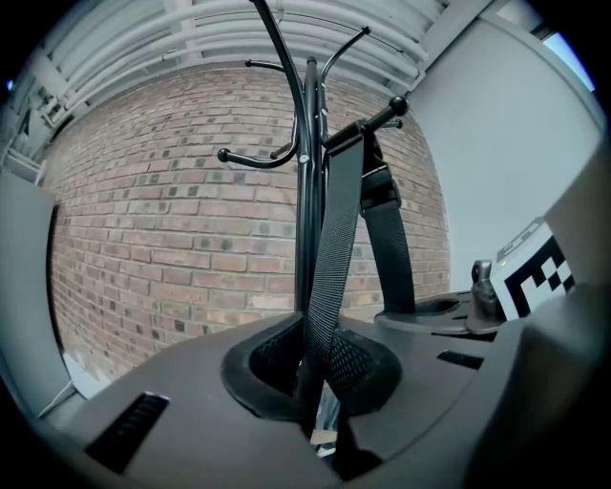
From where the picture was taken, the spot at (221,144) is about 44.6cm away.
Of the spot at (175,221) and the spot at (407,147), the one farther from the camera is the spot at (407,147).
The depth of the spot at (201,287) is 38.8cm.
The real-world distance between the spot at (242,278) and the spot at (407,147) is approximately 109.4cm.
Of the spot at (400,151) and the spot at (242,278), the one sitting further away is the spot at (400,151).
